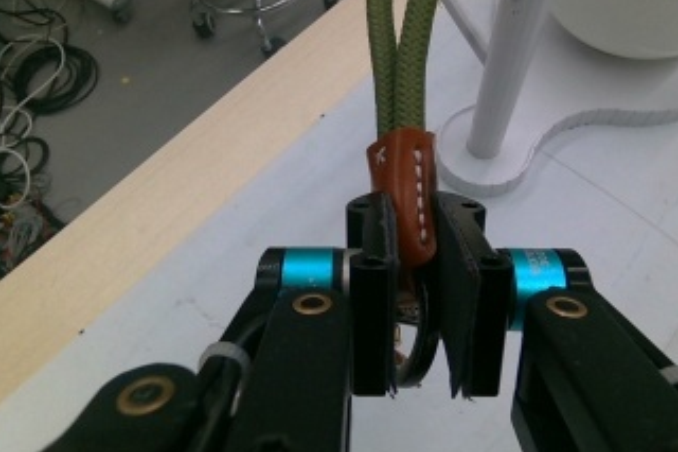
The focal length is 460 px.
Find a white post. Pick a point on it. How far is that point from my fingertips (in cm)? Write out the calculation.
Where the fingertips would meet: pixel (406, 240), depth ≈ 11.4 cm
White post: pixel (511, 73), depth ≈ 20.7 cm
Forward = object depth - fingertip depth = 20.7 - 11.4 = 9.3 cm
Right of the fingertips ≈ 5.6 cm
Down from the fingertips ≈ -6.9 cm
Straight-line distance = sqrt(forward^2 + right^2 + down^2) = sqrt(9.3^2 + 5.6^2 + (-6.9)^2) = 12.9 cm
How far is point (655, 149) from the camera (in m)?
0.282
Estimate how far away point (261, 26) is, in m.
1.134
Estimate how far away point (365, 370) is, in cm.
8.1
